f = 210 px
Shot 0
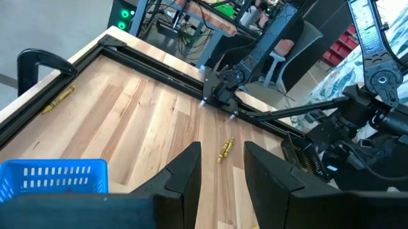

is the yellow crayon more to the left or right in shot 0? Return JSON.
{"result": "left"}
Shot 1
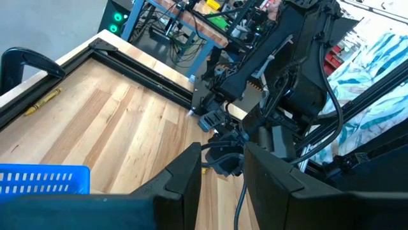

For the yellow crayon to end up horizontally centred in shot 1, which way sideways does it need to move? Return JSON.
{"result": "right"}
